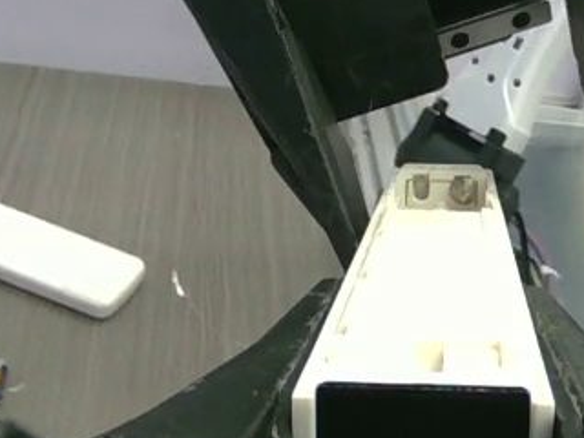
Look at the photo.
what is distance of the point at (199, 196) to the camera 0.686 m
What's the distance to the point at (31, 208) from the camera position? 0.649 m
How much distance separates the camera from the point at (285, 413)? 0.091 m
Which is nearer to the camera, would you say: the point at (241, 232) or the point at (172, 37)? the point at (241, 232)
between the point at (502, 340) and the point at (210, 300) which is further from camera the point at (210, 300)
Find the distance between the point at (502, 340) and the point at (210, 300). 0.508 m
